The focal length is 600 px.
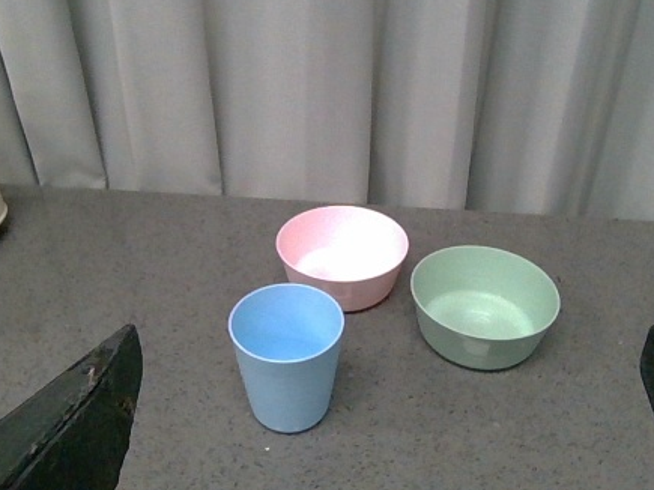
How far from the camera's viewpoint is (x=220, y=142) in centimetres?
68.8

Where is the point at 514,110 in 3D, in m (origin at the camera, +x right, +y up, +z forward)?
(0.207, 0.148, 0.649)

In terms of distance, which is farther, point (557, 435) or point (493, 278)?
point (493, 278)

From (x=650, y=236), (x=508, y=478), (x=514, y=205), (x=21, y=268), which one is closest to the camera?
(x=508, y=478)

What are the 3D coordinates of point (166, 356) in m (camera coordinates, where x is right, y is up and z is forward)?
(-0.130, -0.090, 0.490)

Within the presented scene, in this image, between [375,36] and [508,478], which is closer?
[508,478]

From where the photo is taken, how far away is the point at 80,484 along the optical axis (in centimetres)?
8.2

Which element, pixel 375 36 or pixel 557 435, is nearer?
pixel 557 435

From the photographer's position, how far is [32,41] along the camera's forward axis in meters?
0.595

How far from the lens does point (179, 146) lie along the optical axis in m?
0.674

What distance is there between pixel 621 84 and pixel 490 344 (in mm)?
372

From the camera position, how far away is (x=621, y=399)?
1.491ft

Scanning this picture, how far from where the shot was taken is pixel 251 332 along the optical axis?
16.80 inches

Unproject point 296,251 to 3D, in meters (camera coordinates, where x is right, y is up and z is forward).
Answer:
(-0.029, -0.006, 0.578)

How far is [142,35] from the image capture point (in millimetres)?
586

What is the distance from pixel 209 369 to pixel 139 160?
311 mm

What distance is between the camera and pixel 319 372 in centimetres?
39.2

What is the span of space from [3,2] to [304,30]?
0.294m

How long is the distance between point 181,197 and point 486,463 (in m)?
0.452

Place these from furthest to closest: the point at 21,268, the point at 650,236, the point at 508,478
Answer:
the point at 650,236
the point at 21,268
the point at 508,478

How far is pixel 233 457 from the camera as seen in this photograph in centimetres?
41.2

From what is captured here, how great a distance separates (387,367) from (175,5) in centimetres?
39.6

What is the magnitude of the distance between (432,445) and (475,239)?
27.4 centimetres
